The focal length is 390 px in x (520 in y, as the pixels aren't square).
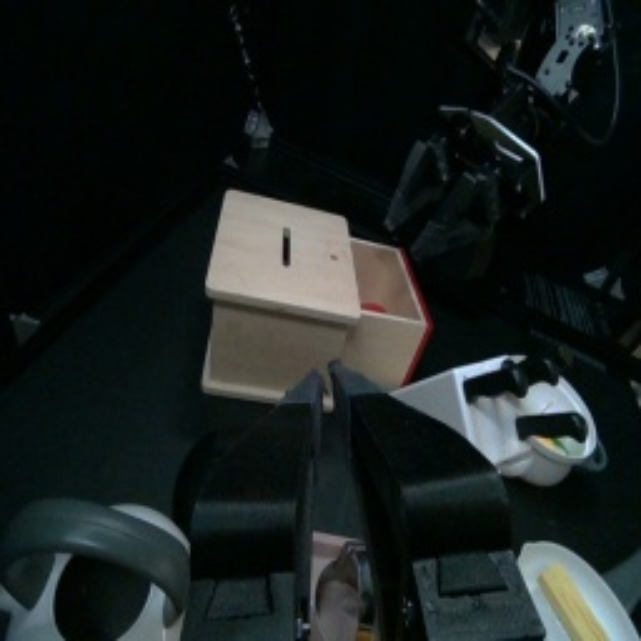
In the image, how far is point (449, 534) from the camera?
2.78 inches

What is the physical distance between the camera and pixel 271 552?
6.9 centimetres

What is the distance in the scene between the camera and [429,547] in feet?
0.232

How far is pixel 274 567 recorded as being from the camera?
7.0cm
